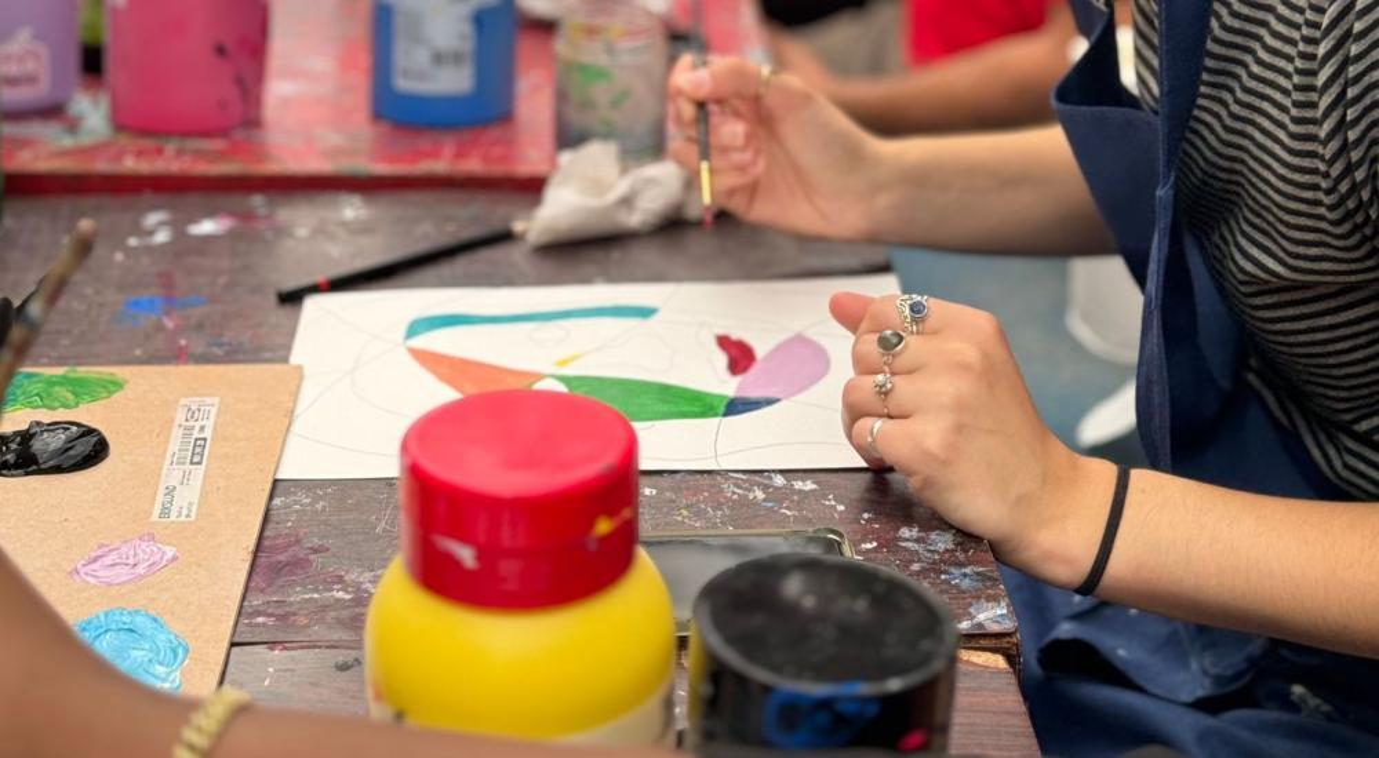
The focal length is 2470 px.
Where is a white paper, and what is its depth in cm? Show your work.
Pixel: (579, 345)
Edges: (294, 361), (848, 361)
Apparent size = 848 - 294 = 554 px
True size ≈ 25.9 cm
Distance from the camera = focal length · true size / apparent size = 2470 · 25.9 / 554 = 115.5 cm
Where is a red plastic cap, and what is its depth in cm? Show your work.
Pixel: (519, 498)
Edges: (403, 514), (635, 481)
Apparent size = √((635 - 403)² + (514 - 481)²) = 234 px
True size ≈ 7.4 cm
Distance from the camera = focal length · true size / apparent size = 2470 · 7.4 / 234 = 78.1 cm
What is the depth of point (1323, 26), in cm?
101.5
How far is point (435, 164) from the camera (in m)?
1.414
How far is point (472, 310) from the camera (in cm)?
120.4
